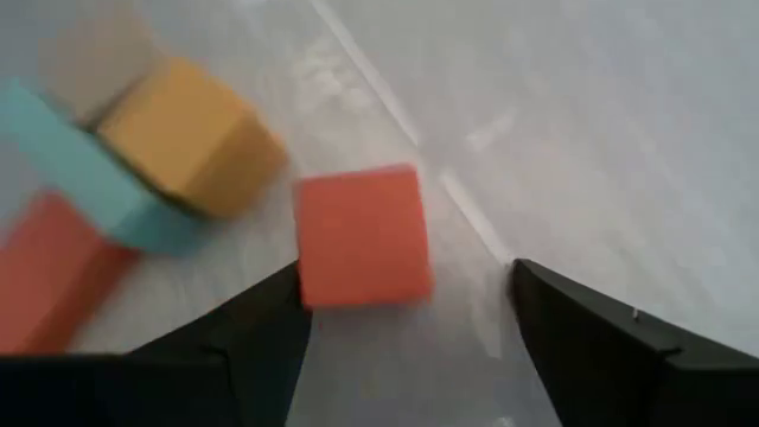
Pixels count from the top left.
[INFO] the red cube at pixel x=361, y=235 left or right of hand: Left
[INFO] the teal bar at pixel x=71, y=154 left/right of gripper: Left
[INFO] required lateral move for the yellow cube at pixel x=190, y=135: Left
